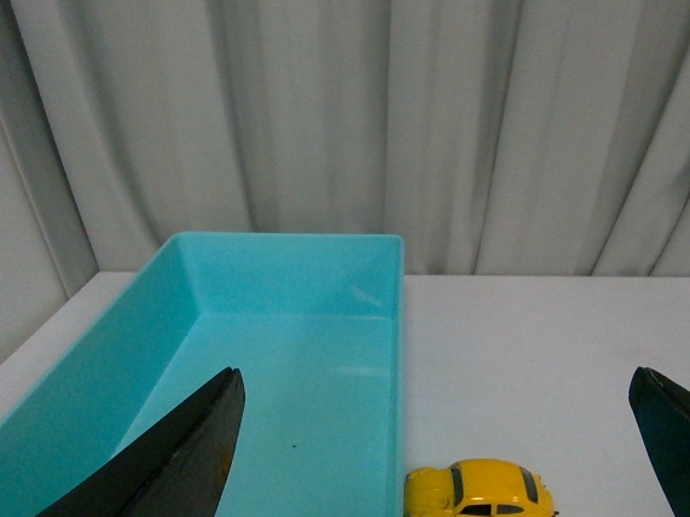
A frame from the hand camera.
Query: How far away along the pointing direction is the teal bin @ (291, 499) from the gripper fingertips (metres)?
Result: The fingertips would draw even with the teal bin @ (291, 499) after a forward move of 0.149 m.
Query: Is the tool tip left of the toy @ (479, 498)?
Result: yes
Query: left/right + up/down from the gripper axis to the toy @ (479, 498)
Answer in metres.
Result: To line the gripper up with the toy @ (479, 498) in its own frame, it should move 0.052 m to the right and 0.214 m down.
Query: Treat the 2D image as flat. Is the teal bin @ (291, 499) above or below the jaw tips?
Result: In the 2D image, the teal bin @ (291, 499) is below the jaw tips.
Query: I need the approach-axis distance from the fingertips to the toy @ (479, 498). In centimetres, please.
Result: The toy @ (479, 498) lies ahead of the gripper tips, along the gripper axis, by 11.8 cm.
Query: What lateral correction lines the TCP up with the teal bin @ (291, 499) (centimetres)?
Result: The left/right gap between the gripper fingers and the teal bin @ (291, 499) measures 7.9 cm to the left.
